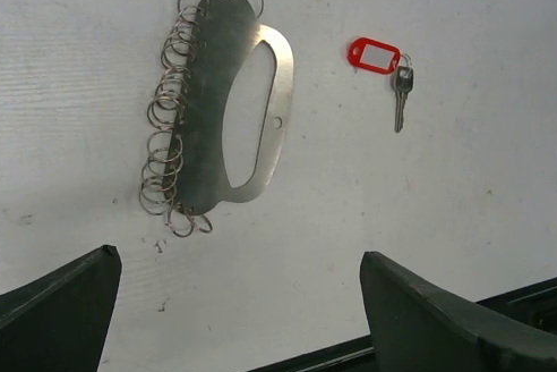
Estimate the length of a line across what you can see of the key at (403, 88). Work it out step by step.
Actual span ≈ 4.9 cm
Opposite edges: (403, 66), (403, 127)
Span in the image = 127 − 66 = 61 px
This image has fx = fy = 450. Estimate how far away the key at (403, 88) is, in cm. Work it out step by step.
Distance from the camera = focal length × actual span ÷ span in the image = 450 × 4.9 ÷ 61 = 36.1 cm
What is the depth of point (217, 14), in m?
0.294
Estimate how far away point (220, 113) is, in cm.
30.4
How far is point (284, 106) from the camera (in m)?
0.324
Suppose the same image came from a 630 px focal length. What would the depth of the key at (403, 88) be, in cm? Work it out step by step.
Distance from the camera = focal length × actual span ÷ span in the image = 630 × 4.9 ÷ 61 = 50.6 cm
